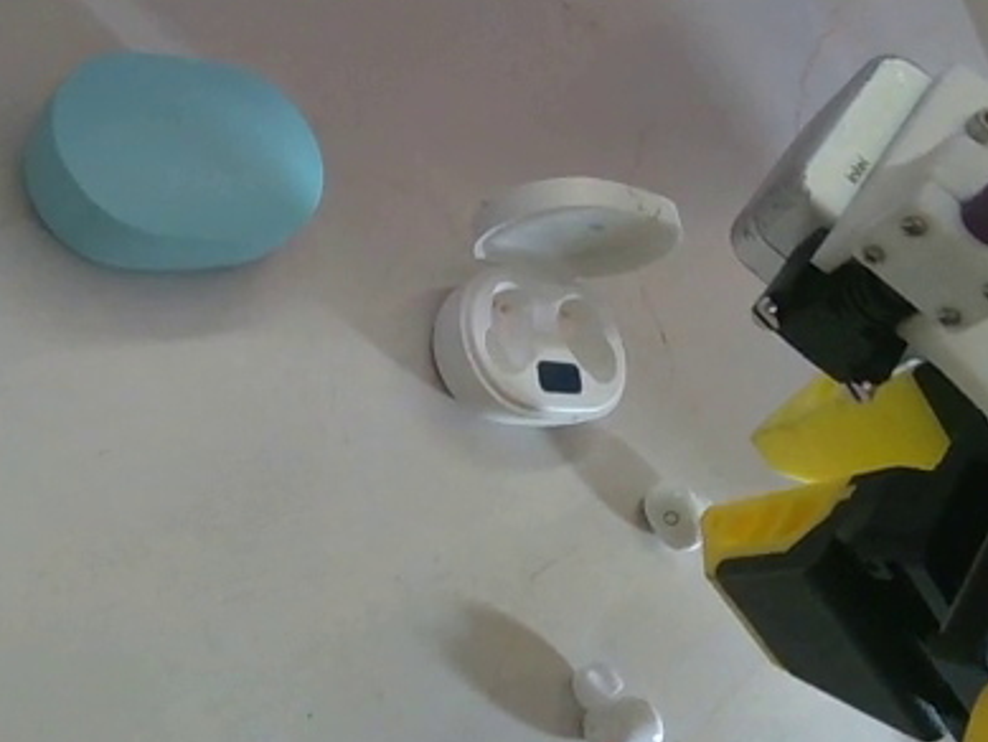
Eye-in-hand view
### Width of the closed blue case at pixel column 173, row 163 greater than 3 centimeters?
Yes

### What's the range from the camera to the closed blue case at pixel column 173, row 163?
The z-distance from the camera to the closed blue case at pixel column 173, row 163 is 19.3 centimeters.

